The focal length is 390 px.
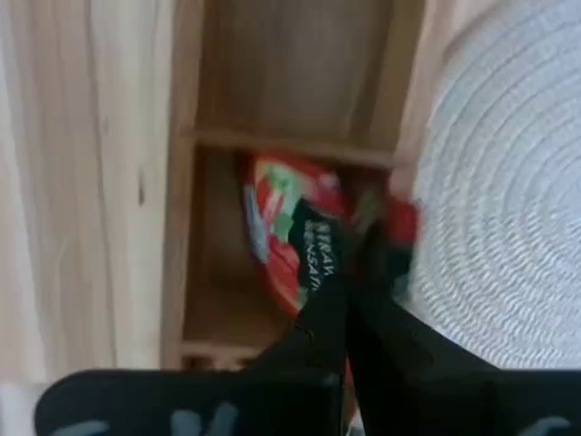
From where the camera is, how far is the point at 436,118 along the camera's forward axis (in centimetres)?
16.1

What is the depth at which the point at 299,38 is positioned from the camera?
0.151 m

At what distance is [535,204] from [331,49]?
0.116 metres

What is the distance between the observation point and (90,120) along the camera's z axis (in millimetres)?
163

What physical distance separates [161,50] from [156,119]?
0.027 m

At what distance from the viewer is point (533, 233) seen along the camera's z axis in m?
0.180

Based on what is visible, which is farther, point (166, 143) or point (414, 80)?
point (166, 143)

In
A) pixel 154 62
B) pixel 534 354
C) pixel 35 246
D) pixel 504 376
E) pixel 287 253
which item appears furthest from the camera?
pixel 534 354

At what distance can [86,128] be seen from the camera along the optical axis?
16.4cm

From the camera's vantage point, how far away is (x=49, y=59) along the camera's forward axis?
0.508 ft

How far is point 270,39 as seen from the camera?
15.1cm

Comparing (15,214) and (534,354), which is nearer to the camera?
(15,214)

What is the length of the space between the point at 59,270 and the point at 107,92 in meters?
0.084

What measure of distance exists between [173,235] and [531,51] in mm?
157

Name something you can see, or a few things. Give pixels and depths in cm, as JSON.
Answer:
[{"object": "red tea sachet", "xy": [294, 236], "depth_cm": 12.3}, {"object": "round woven mat", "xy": [573, 182], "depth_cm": 17.3}]

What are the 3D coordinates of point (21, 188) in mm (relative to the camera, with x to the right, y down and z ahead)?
(-114, -13, 170)

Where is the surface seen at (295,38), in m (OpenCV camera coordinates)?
(0.002, -0.069, 0.151)

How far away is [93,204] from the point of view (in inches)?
6.84
